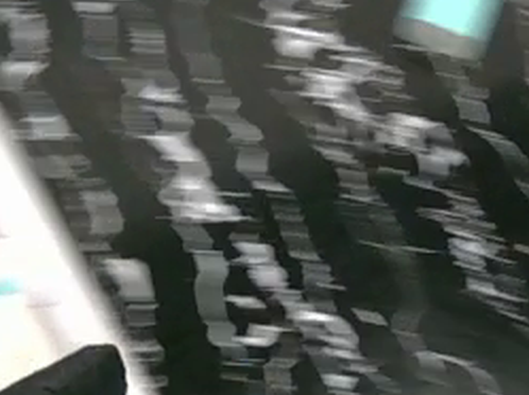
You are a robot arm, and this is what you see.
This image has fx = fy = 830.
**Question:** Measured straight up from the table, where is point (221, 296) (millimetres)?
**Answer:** 0 millimeters

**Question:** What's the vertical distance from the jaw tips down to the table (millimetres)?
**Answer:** 305 millimeters

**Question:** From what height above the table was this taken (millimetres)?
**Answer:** 454 millimeters

